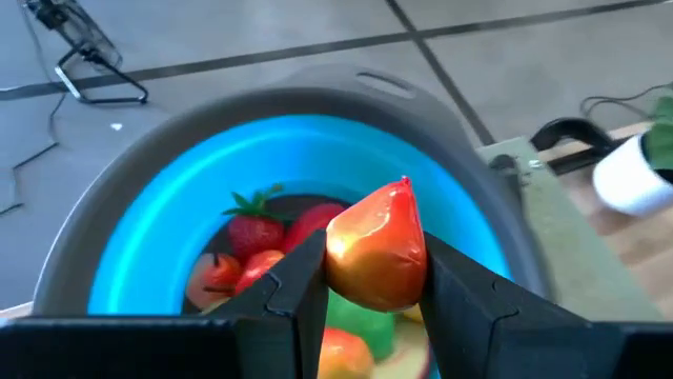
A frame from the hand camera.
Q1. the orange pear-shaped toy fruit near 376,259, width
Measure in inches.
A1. roughly 1.0 inches

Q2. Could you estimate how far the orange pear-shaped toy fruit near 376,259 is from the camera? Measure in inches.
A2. roughly 3.2 inches

